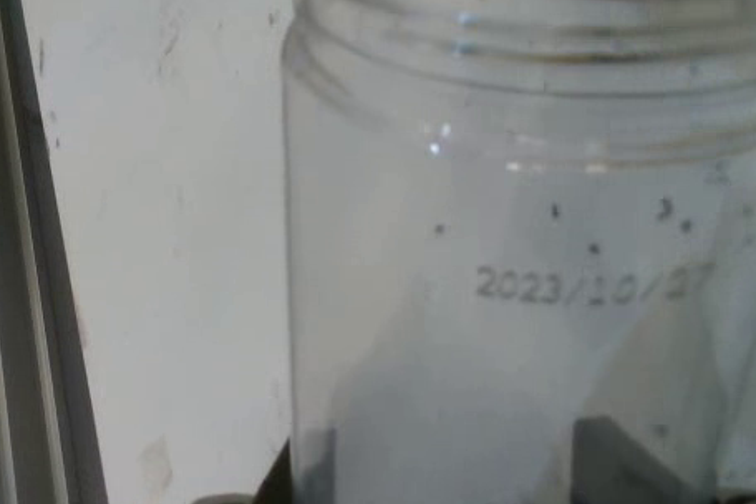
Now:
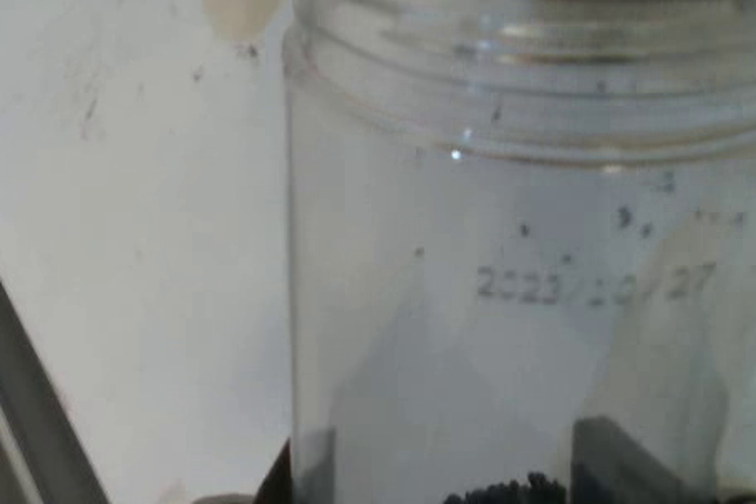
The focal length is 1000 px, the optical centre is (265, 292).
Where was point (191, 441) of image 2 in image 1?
[185, 404]
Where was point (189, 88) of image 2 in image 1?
[263, 30]
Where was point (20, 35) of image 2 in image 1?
out of view
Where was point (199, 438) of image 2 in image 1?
[193, 402]
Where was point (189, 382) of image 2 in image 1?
[197, 340]
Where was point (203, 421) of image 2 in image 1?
[200, 385]
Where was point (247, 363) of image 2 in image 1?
[254, 329]
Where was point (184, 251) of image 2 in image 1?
[222, 201]
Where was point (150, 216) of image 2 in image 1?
[199, 161]
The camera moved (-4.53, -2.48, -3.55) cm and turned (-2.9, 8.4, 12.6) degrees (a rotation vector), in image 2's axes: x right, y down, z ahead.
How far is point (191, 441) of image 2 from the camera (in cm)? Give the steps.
In image 1: (185, 404)
Lens distortion: small
Corrected for the turn = (185, 404) rotated by (2.9, -8.4, -12.6) degrees = (58, 386)
Shift in x = 58 - 191 = -133 px
Pixels from centre = 58 - 265 = -207 px
Depth = (focal length · move right - pixels from centre · move ahead) / shift = (1000 · (-4.53) - (-207) · (-3.55)) / (-133) = (-4530 - 734.85) / (-133) = -5264.85 / (-133) = 39.6 cm
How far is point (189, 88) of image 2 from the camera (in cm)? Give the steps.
In image 1: (263, 30)
Lens distortion: small
Corrected for the turn = (263, 30) rotated by (2.9, -8.4, -12.6) degrees = (50, -6)
Shift in x = 50 - 189 = -139 px
Pixels from centre = 50 - 265 = -215 px
Depth = (focal length · move right - pixels from centre · move ahead) / shift = (1000 · (-4.53) - (-215) · (-3.55)) / (-139) = (-4530 - 763.25) / (-139) = -5293.25 / (-139) = 38.1 cm
